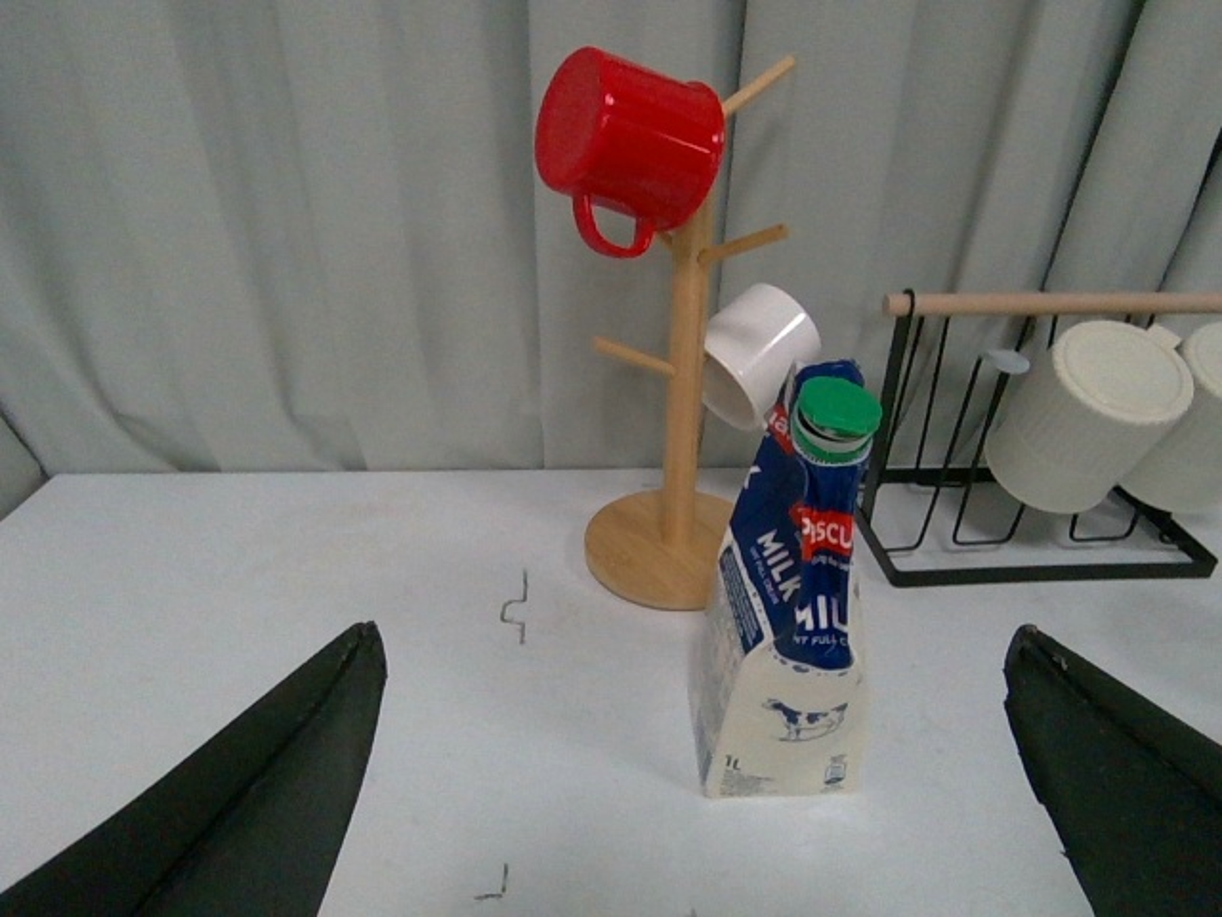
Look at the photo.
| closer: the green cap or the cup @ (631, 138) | the green cap |
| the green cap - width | 28 mm |
